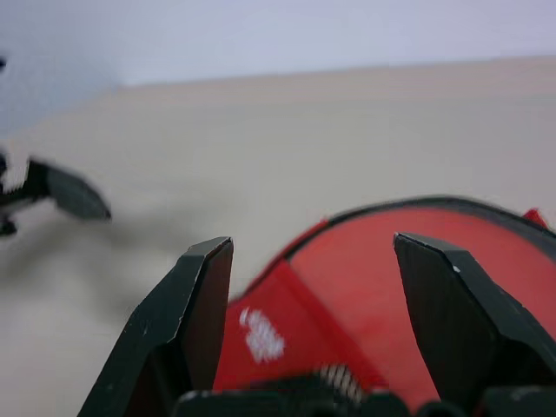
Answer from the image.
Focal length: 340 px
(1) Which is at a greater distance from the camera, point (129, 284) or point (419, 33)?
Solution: point (419, 33)
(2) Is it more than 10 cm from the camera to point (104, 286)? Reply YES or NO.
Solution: YES
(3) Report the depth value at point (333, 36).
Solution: 60.3 cm
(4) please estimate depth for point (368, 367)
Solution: 16.0 cm
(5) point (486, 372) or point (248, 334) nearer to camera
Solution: point (486, 372)
